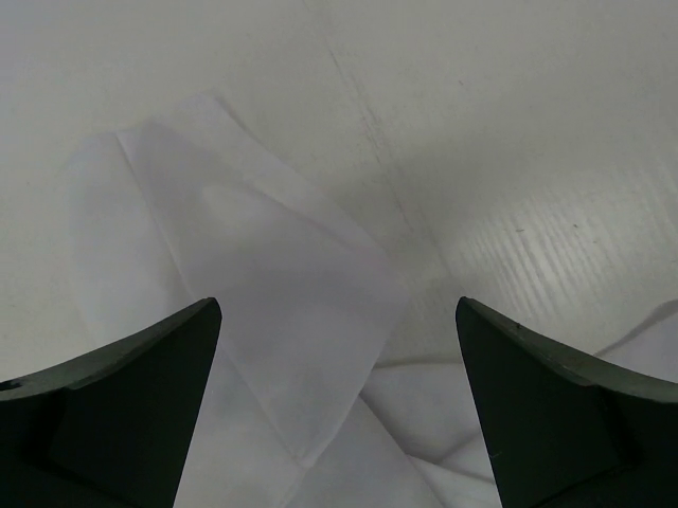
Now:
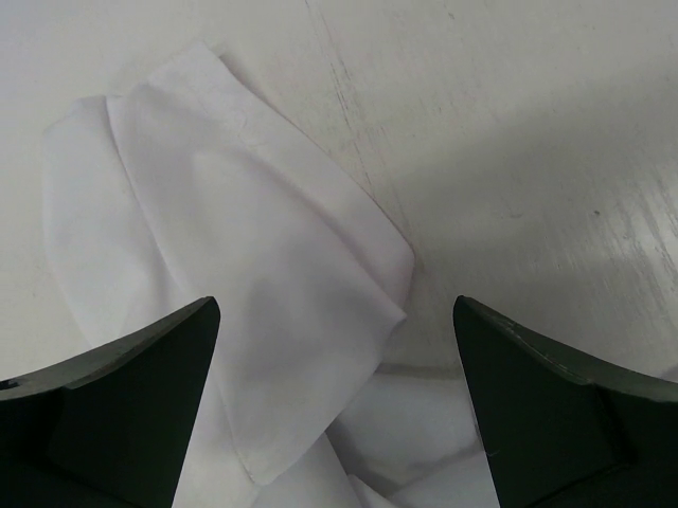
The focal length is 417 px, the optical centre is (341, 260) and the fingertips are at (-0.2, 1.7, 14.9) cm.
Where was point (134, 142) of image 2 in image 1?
[148, 173]
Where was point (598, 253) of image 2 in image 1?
[578, 258]
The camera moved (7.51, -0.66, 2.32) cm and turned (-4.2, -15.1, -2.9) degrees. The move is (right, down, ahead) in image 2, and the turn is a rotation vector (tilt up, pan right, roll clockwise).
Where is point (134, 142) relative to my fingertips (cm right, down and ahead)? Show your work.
Same point in image 1: (148, 173)
Lens distortion: small
With the camera's turn undone = (148, 173) rotated by (4.2, 15.1, 2.9) degrees = (272, 142)
Shift in x = 272 - 134 = 138 px
Pixels from centre = 272 - 341 = -69 px
Depth = (focal length * move right - pixels from centre * move ahead) / shift = (417 * 7.51 - (-69) * 2.32) / 138 = (3131.67 - (-160.08)) / 138 = 3291.75 / 138 = 23.9 cm
Right of the camera: about -12.1 cm
Down from the camera: about -6.8 cm
Offset = (right, down, depth) - fingertips = (-12.1, -6.8, 23.9) - (-0.2, 1.7, 14.9) = (-11.9, -8.5, 9.0) cm
Between the fingers? no
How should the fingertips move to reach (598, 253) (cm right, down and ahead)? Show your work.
Same point in image 1: (578, 258)
Lens distortion: small
With the camera's turn undone = (578, 258) rotated by (4.2, 15.1, 2.9) degrees = (755, 241)
Shift in x = 755 - 598 = 157 px
Pixels from centre = 755 - 341 = 414 px
Depth = (focal length * move right - pixels from centre * move ahead) / shift = (417 * 7.51 - 414 * 2.32) / 157 = (3131.67 - 960.48) / 157 = 2171.19 / 157 = 13.8 cm
Right of the camera = (x - centre x) * depth / focal length = (598 - 341) * 13.8 / 417 = 8.5 cm
Down from the camera = (y - centre y) * depth / focal length = (253 - 260) * 13.8 / 417 = -0.2 cm
Offset = (right, down, depth) - fingertips = (8.5, -0.2, 13.8) - (-0.2, 1.7, 14.9) = (8.7, -1.9, -1.1) cm
Between the fingers? no
